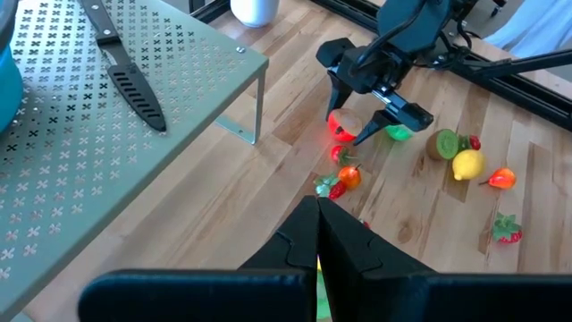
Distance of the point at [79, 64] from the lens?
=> about 9.6 inches
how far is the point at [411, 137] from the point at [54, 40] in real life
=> about 18.1 inches
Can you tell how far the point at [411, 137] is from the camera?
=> about 18.1 inches
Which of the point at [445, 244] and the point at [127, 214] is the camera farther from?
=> the point at [445, 244]
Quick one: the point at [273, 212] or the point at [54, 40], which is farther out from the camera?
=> the point at [273, 212]
